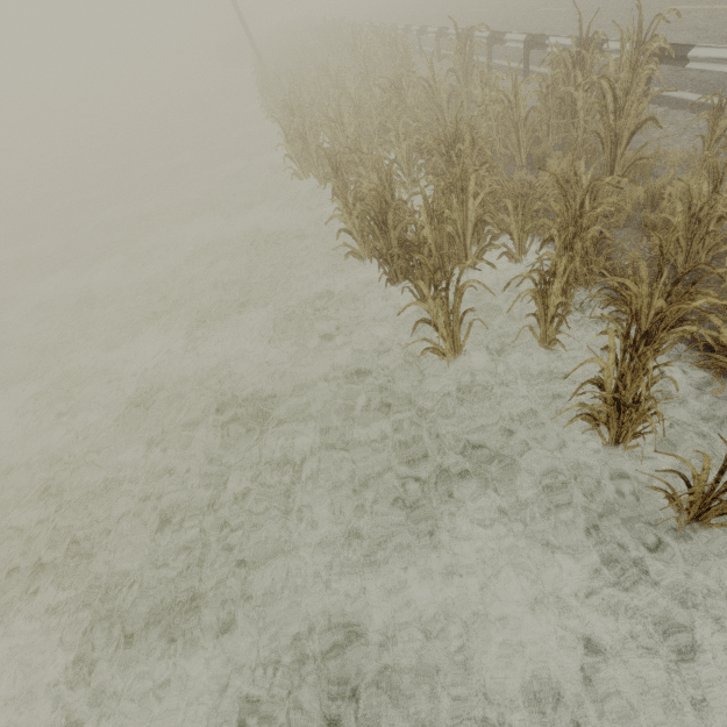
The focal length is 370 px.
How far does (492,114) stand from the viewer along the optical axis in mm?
7345

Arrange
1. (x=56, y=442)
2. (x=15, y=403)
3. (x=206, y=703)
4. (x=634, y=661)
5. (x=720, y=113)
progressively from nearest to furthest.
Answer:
1. (x=634, y=661)
2. (x=206, y=703)
3. (x=720, y=113)
4. (x=56, y=442)
5. (x=15, y=403)

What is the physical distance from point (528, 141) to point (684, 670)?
25.0 feet

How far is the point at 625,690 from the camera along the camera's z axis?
2.72 metres

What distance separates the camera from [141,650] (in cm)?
394

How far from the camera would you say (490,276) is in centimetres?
611

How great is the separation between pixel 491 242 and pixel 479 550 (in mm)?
4676

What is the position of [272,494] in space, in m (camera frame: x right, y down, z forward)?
(-1.15, 1.67, 4.69)

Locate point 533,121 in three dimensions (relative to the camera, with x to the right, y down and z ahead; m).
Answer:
(3.27, -4.65, 7.22)

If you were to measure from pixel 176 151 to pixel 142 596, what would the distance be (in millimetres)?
22941

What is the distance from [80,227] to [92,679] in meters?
18.1

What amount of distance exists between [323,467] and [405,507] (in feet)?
3.91

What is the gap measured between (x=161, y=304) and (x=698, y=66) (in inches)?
451

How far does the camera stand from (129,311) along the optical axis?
9.38 meters

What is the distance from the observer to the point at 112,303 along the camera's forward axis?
10.0m

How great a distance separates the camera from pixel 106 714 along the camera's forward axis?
3.64 meters

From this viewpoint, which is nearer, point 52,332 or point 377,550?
point 377,550

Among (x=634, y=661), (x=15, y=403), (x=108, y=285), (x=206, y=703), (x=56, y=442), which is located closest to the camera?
(x=634, y=661)

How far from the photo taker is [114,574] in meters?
4.63

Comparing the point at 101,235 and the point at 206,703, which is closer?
the point at 206,703

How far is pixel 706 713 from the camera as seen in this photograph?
2.54 metres

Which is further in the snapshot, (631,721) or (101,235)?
(101,235)
